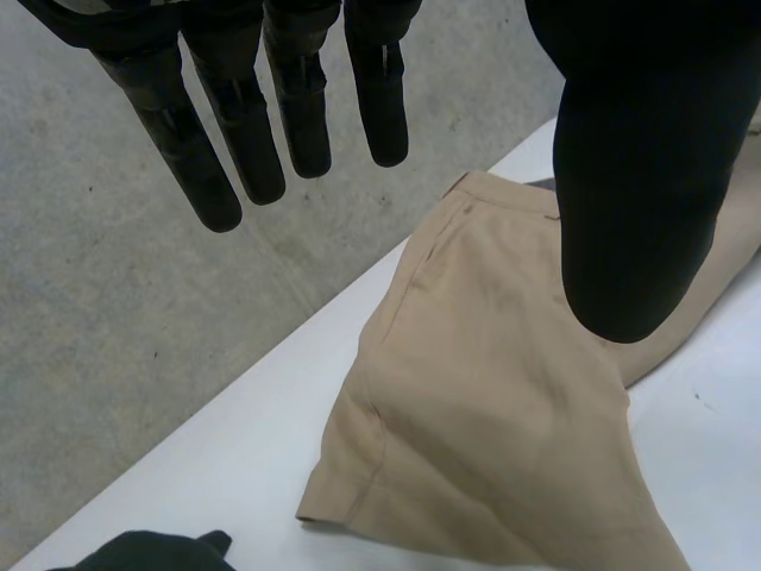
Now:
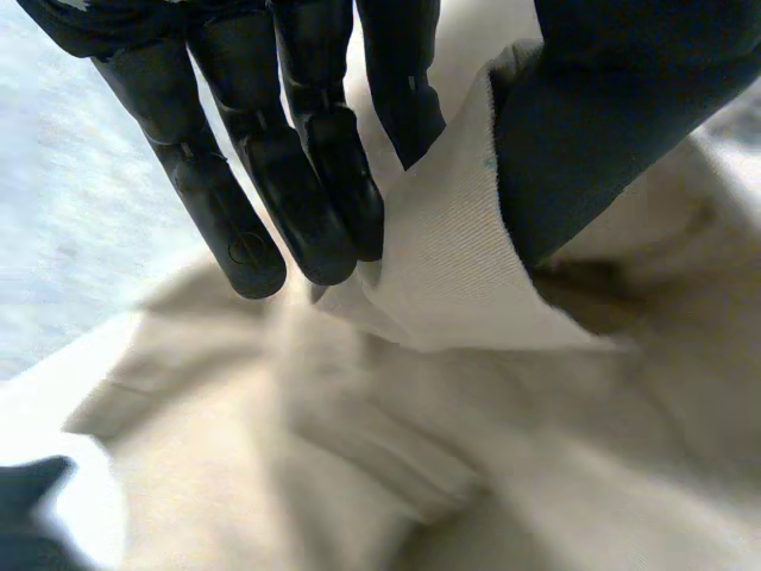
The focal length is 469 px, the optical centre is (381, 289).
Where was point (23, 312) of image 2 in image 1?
[124, 412]
